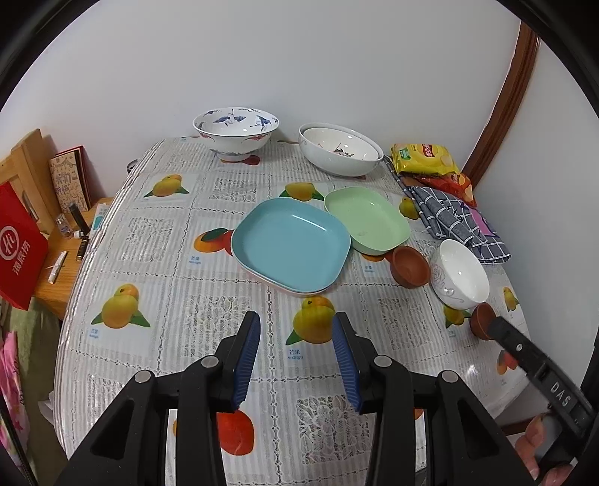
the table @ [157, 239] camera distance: 0.289 m
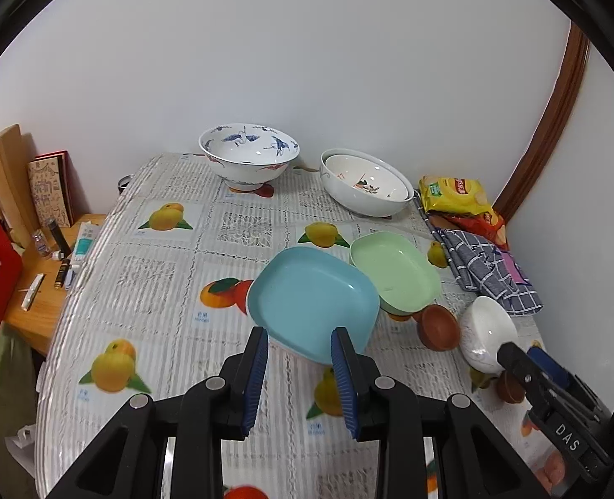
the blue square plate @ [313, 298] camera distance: 0.311 m
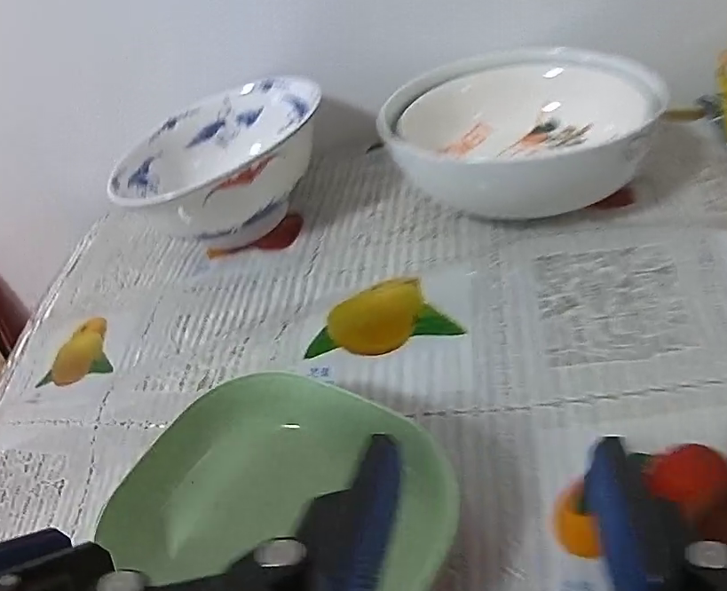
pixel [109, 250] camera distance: 0.487 m
